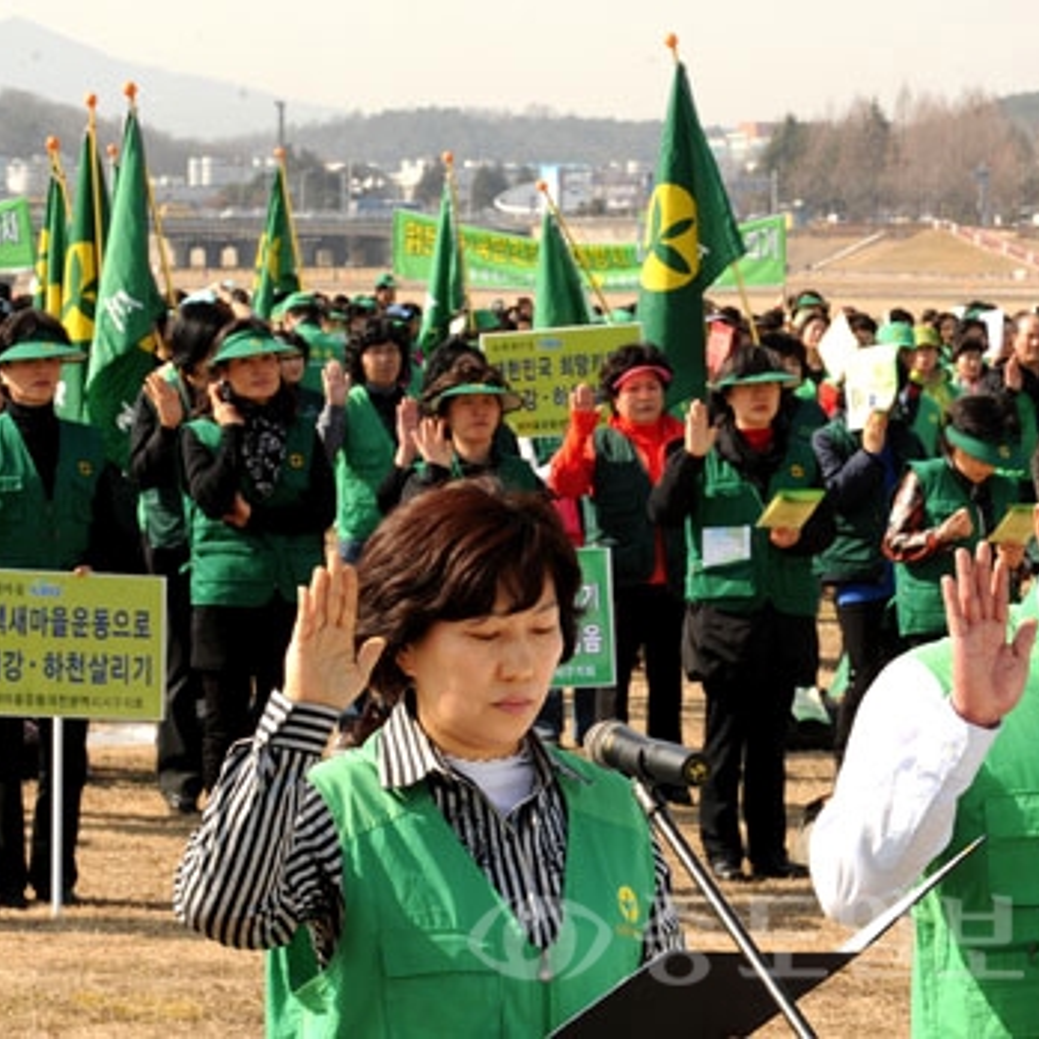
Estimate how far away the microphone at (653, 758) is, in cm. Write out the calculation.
Edge pixels: (584, 735), (705, 780)
Real span across the line of sight ≈ 14.2 cm
Span in the image = √((705 - 584)² + (780 - 735)²) = 129 px
Focal length ≈ 3490 px
Depth = focal length · real span / span in the image = 3490 · 14.2 / 129 = 384.2 cm
